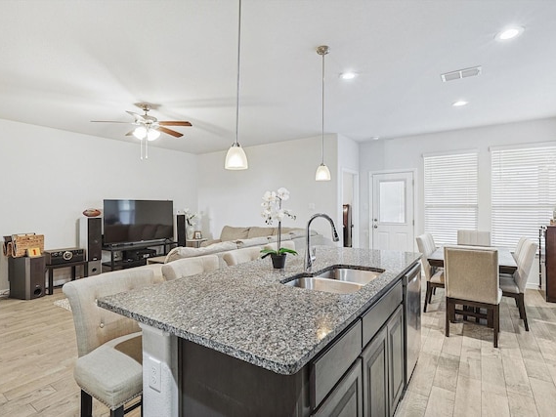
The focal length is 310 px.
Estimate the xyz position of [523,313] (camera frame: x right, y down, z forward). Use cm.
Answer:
(263, 113, 324)

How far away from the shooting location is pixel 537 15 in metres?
2.16

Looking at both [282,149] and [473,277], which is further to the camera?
[282,149]

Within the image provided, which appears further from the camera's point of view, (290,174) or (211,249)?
(290,174)

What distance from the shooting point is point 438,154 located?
565 centimetres

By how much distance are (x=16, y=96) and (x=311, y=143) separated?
4394mm

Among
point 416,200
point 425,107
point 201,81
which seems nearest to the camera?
point 201,81

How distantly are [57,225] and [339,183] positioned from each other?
16.5ft

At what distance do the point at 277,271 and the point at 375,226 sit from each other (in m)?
4.82

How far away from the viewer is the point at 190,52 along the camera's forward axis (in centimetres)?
274

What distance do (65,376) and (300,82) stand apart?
3.47 metres

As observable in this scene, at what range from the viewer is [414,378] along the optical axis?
244cm

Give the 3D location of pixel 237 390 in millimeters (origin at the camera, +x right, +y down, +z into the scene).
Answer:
(-140, 638, 1082)

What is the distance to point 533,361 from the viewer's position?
2.63 metres

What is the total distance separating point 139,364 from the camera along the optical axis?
4.95 feet

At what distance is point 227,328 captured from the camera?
1086 mm

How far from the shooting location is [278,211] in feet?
6.94

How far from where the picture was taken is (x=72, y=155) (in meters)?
5.57

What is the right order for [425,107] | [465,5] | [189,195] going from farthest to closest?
1. [189,195]
2. [425,107]
3. [465,5]

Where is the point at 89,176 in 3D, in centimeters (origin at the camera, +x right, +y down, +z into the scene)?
(-350, -60, 580)

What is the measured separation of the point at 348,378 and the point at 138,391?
971 mm

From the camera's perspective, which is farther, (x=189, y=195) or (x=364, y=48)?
(x=189, y=195)

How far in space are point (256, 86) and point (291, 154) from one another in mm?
2834
